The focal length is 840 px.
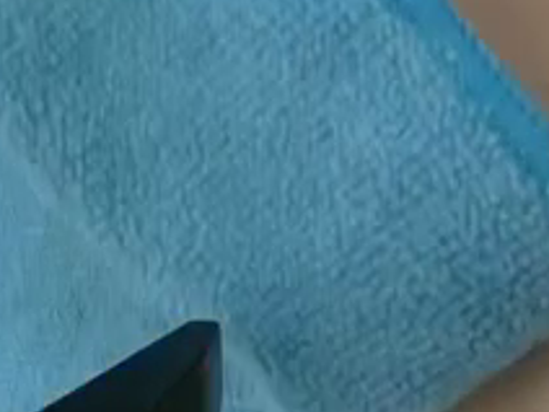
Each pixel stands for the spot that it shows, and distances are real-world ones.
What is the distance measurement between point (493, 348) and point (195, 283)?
0.167 feet

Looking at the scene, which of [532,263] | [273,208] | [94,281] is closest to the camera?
[532,263]

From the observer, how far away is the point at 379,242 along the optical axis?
0.116 metres

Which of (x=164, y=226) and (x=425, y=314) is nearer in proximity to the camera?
(x=425, y=314)

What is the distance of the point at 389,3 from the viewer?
0.375 ft

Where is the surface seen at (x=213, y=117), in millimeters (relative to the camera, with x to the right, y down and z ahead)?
(-9, -13, 130)

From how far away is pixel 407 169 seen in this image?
114 mm

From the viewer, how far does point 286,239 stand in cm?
12.6

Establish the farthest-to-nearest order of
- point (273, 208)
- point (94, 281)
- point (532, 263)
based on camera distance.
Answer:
point (94, 281), point (273, 208), point (532, 263)

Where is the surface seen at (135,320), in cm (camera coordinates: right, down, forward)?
(-2.5, 2.1, 15.7)

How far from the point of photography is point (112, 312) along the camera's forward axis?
0.163 meters

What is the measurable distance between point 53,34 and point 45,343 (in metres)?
0.070

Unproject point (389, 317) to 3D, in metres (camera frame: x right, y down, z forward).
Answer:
(0.016, 0.015, 0.115)

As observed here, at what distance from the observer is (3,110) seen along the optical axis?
0.458 feet

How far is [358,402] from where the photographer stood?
0.118 m

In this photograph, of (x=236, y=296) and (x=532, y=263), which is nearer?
(x=532, y=263)

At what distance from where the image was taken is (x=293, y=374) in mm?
125

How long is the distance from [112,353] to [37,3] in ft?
0.214

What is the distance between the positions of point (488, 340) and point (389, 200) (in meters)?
0.023

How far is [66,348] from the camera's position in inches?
6.72

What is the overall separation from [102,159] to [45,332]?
2.13 inches

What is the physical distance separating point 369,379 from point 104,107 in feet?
0.197

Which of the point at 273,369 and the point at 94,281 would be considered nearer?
the point at 273,369
